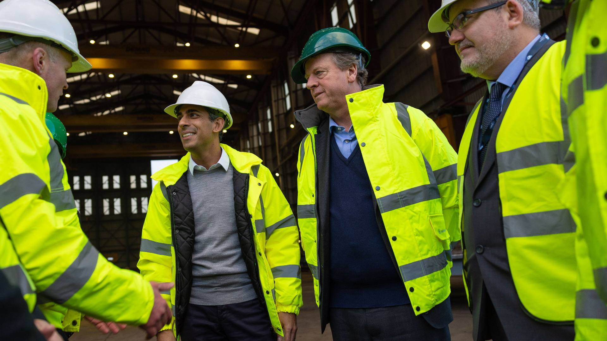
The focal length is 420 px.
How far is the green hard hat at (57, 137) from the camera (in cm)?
258.8
